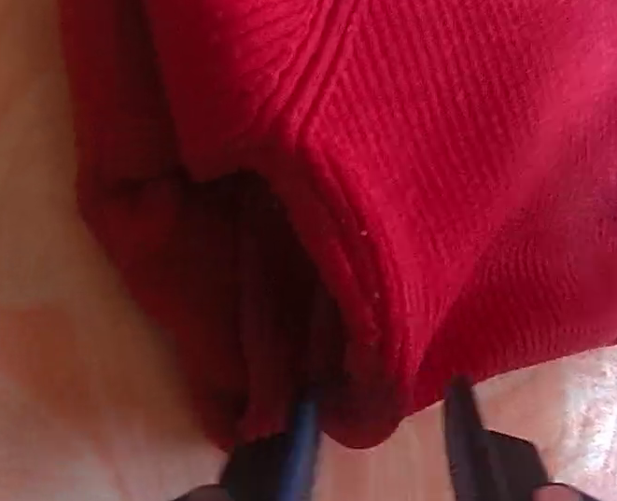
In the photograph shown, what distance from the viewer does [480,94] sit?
5.04 inches

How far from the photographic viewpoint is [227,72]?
9.8 centimetres

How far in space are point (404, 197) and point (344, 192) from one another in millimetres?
18

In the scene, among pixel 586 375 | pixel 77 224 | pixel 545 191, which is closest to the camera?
pixel 77 224

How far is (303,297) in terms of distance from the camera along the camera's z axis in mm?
131

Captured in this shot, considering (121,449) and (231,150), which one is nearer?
(231,150)

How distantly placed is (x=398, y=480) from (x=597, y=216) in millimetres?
107

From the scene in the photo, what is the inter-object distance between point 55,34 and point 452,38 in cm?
9.4

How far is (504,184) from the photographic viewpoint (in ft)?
0.437

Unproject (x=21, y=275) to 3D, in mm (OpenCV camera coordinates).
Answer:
(-65, 6, 117)

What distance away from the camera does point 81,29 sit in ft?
0.390

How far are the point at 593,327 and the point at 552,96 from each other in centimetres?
8.3

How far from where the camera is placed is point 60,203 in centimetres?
12.2

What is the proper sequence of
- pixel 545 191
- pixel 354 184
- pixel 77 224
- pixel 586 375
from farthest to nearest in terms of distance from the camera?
pixel 586 375 → pixel 545 191 → pixel 77 224 → pixel 354 184

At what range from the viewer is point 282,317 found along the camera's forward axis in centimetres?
13.0

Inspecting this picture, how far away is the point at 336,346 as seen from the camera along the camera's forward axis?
118mm

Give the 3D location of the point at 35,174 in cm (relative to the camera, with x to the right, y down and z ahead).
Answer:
(-6.2, -1.7, 11.9)

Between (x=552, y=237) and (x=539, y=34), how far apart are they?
6.0cm

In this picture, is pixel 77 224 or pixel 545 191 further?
pixel 545 191

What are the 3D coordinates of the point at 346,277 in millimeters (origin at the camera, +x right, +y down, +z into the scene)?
(7, 5, 105)

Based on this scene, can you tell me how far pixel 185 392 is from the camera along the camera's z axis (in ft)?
0.446

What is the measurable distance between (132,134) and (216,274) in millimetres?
38
